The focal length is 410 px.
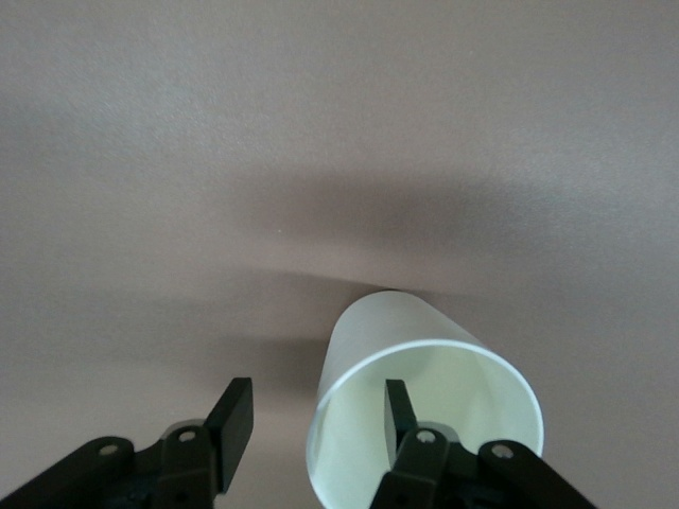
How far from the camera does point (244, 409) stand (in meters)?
0.147

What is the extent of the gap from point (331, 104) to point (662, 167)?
164mm

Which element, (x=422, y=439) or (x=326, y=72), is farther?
(x=326, y=72)

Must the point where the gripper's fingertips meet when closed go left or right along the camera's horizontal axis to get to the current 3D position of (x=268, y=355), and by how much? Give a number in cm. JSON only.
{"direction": "left", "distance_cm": 2.7}

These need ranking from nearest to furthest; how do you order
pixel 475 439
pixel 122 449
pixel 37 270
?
pixel 122 449 < pixel 475 439 < pixel 37 270

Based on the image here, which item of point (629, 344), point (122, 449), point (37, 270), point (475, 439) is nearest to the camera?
point (122, 449)

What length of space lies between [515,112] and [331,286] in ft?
0.389

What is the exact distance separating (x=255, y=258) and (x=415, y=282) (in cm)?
7.9

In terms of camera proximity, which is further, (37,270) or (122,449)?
(37,270)

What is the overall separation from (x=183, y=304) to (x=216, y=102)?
0.315 ft

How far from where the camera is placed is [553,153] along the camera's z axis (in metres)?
0.195

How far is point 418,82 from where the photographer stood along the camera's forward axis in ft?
0.601

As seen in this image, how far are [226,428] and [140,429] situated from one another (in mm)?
119

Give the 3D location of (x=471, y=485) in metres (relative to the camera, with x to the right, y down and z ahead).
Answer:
(0.033, 0.057, 0.103)

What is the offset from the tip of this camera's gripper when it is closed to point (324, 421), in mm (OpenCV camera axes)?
(3, 0, -7)

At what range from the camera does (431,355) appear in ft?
0.689

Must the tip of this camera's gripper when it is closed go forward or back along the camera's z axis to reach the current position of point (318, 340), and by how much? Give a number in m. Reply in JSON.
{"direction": "forward", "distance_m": 0.045}

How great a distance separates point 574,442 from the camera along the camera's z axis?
234 millimetres

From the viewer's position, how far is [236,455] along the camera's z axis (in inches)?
5.37

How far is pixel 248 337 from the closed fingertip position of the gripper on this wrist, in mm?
60

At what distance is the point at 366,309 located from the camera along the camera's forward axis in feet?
0.597

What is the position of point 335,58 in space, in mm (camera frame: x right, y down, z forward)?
(-3, -87, 179)

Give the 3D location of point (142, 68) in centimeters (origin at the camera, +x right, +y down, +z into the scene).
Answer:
(-8.6, -8.2, 17.4)

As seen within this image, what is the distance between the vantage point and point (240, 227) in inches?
7.60

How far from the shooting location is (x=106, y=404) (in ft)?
0.688

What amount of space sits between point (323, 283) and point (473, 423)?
0.092 m

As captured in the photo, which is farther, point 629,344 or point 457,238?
point 629,344
